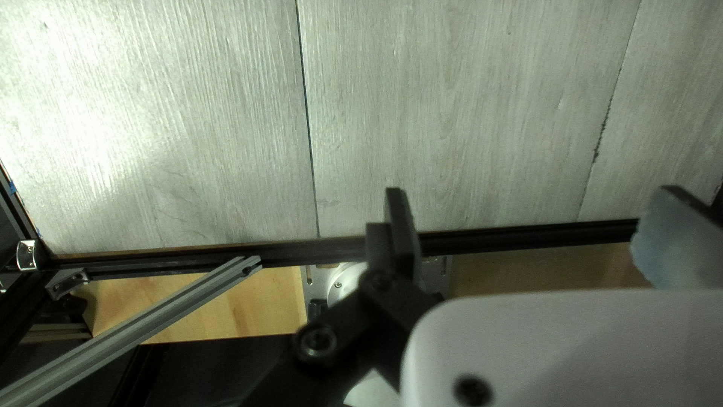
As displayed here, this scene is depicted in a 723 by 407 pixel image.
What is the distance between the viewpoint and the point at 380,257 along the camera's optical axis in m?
0.12

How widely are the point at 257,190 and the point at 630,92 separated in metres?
0.40

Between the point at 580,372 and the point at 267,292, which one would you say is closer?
the point at 580,372

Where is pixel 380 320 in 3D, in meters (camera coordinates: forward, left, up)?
(0.103, -0.006, -0.030)

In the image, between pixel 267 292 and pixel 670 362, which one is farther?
pixel 267 292

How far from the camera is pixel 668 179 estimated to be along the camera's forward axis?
0.46m

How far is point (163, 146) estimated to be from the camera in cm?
41.0

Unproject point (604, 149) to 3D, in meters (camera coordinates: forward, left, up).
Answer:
(0.438, -0.268, 0.056)

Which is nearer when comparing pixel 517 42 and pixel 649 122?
pixel 517 42

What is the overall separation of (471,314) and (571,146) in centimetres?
41.9

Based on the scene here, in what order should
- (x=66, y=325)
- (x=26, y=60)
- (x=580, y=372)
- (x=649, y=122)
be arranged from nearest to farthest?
(x=580, y=372)
(x=26, y=60)
(x=649, y=122)
(x=66, y=325)

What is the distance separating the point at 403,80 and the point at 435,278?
0.837 ft

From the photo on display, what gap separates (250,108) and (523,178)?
30.2cm

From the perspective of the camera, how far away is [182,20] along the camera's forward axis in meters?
0.35

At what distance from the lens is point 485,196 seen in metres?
0.46

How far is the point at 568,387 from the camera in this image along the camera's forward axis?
0.218ft

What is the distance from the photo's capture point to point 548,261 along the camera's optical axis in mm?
515

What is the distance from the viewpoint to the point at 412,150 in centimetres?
42.8

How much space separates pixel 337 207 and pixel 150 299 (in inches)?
10.78

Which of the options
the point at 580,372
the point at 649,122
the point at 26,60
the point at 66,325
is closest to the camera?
the point at 580,372

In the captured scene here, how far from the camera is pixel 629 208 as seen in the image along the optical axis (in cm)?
48.0

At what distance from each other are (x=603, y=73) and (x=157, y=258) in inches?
20.16

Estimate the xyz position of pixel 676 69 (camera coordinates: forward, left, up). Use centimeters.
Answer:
(39.6, -31.3, 12.9)
